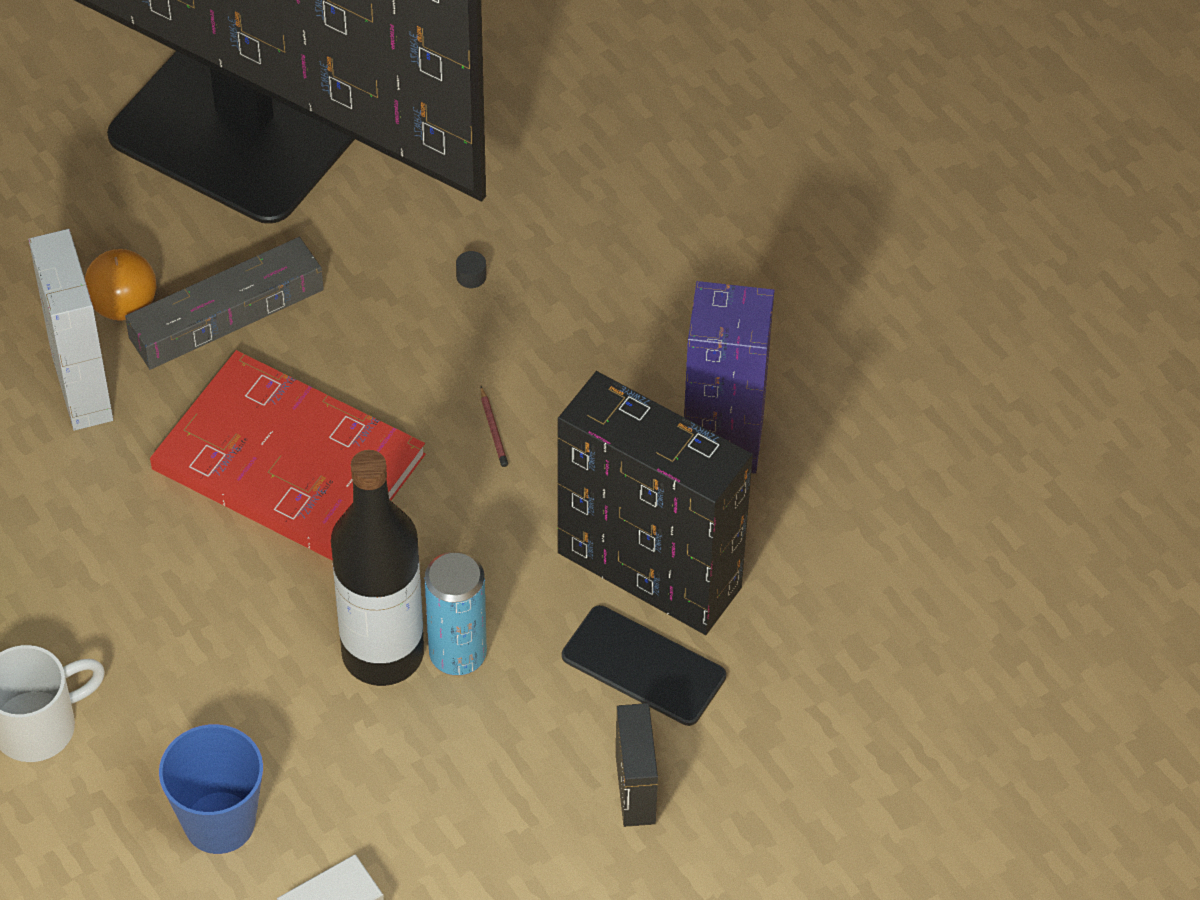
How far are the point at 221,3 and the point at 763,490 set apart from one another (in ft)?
2.321

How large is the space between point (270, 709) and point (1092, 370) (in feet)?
2.850

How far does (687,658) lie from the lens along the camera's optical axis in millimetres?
3174

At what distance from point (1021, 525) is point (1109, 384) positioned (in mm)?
191

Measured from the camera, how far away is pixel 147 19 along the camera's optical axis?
346.2cm

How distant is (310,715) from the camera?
314.4cm

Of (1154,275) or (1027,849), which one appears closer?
(1027,849)

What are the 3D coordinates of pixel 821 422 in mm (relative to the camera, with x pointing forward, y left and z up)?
(3336, -213, 26)

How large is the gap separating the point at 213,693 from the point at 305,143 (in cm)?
64.3

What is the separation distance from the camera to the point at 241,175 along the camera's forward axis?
349.0cm

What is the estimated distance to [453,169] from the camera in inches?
132.08

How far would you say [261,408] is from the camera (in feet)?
10.877

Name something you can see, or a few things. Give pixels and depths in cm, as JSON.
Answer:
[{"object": "book", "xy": [279, 451], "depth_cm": 328.7}, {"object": "box", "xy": [71, 329], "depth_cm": 319.6}]

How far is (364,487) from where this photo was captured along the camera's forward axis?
2940 millimetres

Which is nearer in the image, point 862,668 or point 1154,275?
point 862,668

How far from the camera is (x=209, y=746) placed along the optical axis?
9.990 ft

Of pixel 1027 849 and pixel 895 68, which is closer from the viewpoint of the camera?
pixel 1027 849

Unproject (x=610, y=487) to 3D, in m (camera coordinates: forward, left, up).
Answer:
(3.102, -0.009, -0.034)
